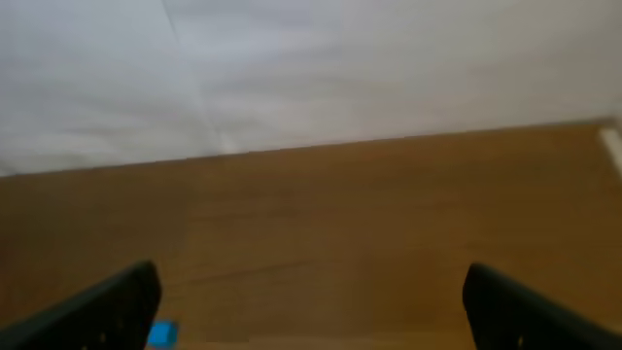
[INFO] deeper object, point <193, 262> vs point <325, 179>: point <325, 179>
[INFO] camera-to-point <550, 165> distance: 576 mm
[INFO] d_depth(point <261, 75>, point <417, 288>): 99 mm
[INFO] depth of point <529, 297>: 73 mm
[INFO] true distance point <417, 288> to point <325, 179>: 259 mm
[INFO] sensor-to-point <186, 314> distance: 476 mm
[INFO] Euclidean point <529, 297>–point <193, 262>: 536 mm
